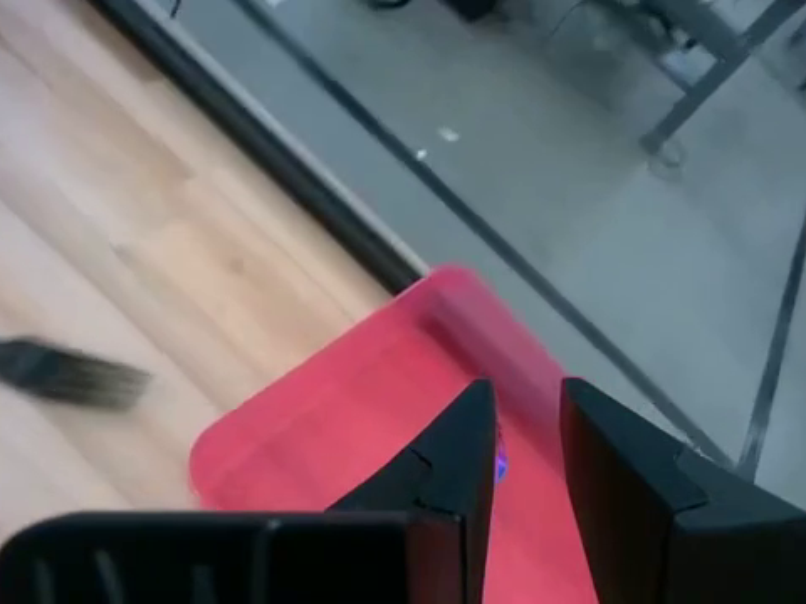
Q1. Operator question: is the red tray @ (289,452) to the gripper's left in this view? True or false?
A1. True.

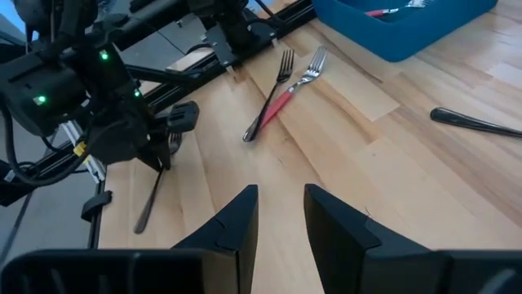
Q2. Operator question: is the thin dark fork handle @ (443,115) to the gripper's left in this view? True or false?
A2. False.

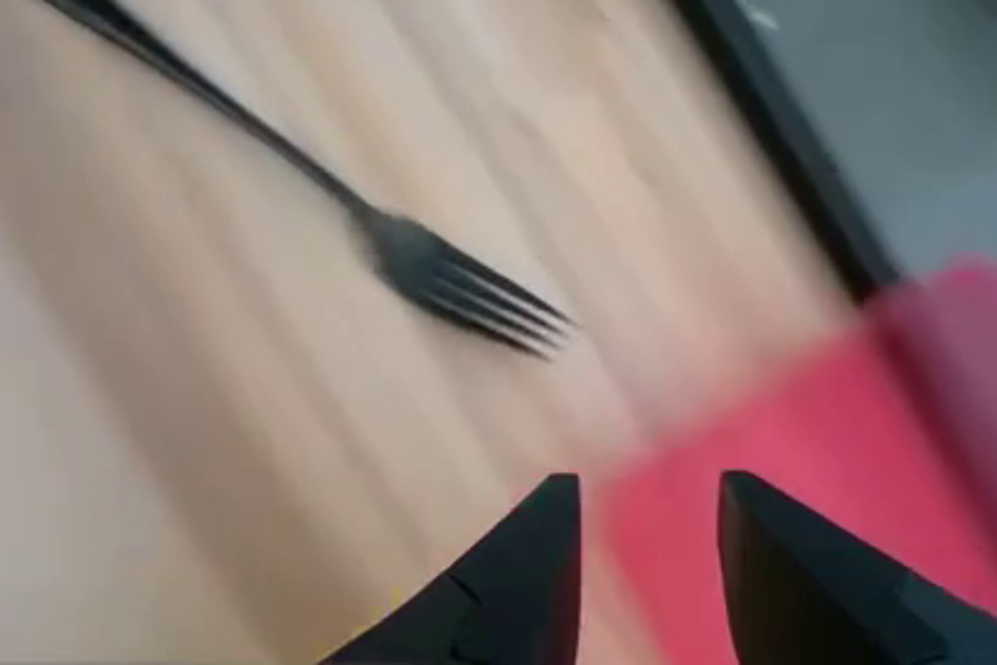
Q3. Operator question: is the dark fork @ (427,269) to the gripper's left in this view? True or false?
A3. True.

